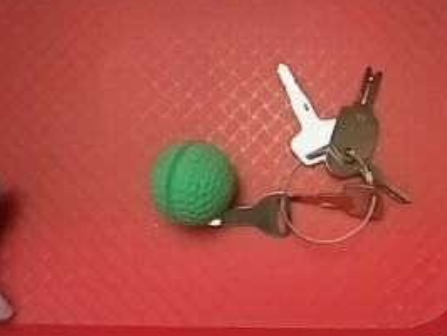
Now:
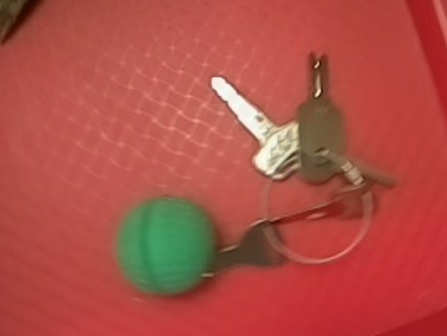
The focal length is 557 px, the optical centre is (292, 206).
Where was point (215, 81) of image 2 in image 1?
[281, 67]
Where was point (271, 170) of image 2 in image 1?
[302, 154]
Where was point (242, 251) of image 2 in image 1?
[254, 213]
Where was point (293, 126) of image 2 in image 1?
[332, 123]
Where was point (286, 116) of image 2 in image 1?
[330, 113]
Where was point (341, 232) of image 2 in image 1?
[344, 225]
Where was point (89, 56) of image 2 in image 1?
[187, 18]
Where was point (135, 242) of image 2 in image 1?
[165, 169]
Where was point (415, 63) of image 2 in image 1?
out of view
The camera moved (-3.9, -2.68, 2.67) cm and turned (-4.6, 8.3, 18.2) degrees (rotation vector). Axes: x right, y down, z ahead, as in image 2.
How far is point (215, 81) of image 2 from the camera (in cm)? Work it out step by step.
In image 1: (281, 67)
Lens distortion: small
Corrected for the turn = (281, 67) rotated by (4.6, -8.3, -18.2) degrees = (147, 40)
Shift in x = 147 - 215 = -68 px
Pixels from centre = 147 - 292 = -145 px
Depth = (focal length * move right - pixels from centre * move ahead) / shift = (557 * (-3.9) - (-145) * 2.67) / (-68) = (-2172.3 - (-387.15)) / (-68) = -1785.15 / (-68) = 26.3 cm
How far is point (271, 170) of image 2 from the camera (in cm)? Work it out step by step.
In image 1: (302, 154)
Lens distortion: small
Corrected for the turn = (302, 154) rotated by (4.6, -8.3, -18.2) degrees = (198, 121)
Shift in x = 198 - 271 = -73 px
Pixels from centre = 198 - 292 = -94 px
Depth = (focal length * move right - pixels from centre * move ahead) / shift = (557 * (-3.9) - (-94) * 2.67) / (-73) = (-2172.3 - (-250.98)) / (-73) = -1921.32 / (-73) = 26.3 cm
